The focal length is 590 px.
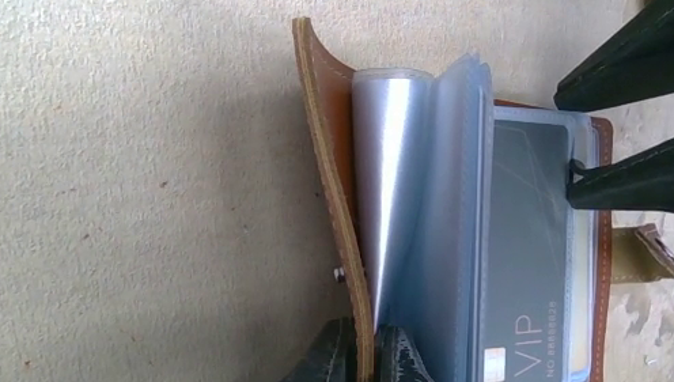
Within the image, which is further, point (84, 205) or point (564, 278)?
point (564, 278)

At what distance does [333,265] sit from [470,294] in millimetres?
49

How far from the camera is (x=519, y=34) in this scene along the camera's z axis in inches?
8.01

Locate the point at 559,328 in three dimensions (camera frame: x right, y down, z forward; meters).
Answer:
(0.072, 0.045, 0.181)

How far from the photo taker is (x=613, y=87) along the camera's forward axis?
18.2 cm

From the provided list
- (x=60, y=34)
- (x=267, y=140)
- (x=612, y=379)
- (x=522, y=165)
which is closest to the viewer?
(x=60, y=34)

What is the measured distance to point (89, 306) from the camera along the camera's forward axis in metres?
0.129

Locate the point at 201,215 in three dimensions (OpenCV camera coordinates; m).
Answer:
(-0.031, 0.006, 0.142)

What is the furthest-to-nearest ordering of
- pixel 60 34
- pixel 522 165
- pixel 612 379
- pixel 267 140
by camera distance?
pixel 612 379 → pixel 522 165 → pixel 267 140 → pixel 60 34

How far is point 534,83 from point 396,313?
0.377 ft

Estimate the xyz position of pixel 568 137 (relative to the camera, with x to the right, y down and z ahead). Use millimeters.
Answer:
(75, -17, 185)

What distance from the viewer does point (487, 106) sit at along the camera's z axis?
0.131 m

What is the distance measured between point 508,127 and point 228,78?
8.4cm

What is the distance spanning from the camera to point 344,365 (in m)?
0.107

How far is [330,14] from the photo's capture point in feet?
0.530

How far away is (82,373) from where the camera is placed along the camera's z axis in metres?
0.128

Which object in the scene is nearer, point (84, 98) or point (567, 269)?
point (84, 98)

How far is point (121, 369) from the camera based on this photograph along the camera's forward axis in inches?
5.21

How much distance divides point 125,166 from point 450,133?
0.072 meters

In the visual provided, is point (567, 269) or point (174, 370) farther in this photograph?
point (567, 269)

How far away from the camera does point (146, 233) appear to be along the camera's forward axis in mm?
135

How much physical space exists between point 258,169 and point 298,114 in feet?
0.059
